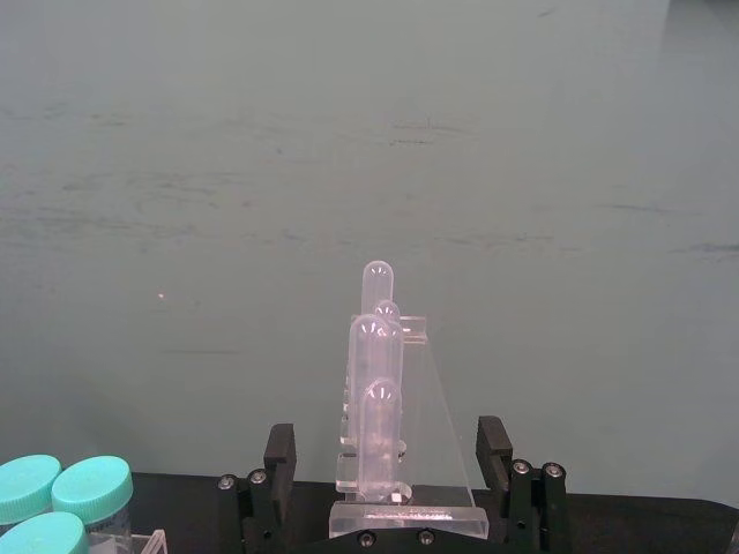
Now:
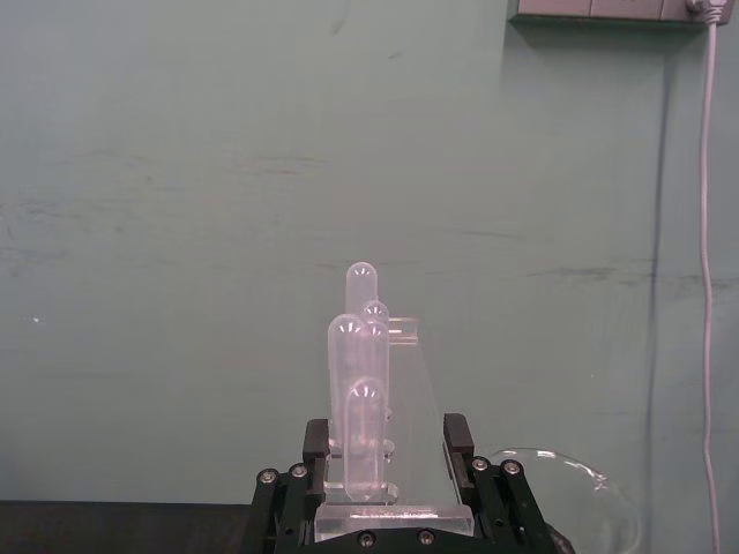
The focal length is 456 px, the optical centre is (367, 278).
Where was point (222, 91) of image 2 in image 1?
[360, 57]
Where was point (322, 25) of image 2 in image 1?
out of view
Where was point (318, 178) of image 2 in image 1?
[455, 149]
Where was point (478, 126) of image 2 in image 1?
[630, 91]
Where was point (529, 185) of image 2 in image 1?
[680, 154]
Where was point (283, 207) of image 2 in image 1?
[417, 179]
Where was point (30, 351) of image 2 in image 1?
[155, 325]
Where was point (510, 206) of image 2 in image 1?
[657, 177]
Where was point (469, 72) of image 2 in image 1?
[625, 30]
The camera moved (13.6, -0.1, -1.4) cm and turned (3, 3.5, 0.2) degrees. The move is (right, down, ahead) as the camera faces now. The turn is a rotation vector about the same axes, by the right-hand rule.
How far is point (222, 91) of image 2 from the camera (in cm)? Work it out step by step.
In image 1: (360, 57)
Lens distortion: small
With the camera's turn undone = (360, 57) rotated by (-3, -3.5, -0.2) degrees = (332, 85)
Parallax in x = 332 − 222 = 110 px
Pixels from centre = 332 − 367 = -35 px
Depth = (focal length × move right − pixels from centre × move ahead) ÷ parallax = (456 × 13.6 − (-35) × (-1.4)) ÷ 110 = (6201.6 − 49) ÷ 110 = 6152.6 ÷ 110 = 55.9 cm
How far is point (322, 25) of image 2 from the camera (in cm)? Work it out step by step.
In image 1: out of view, so can't triangulate
Depth by eye ≈ 54.2 cm
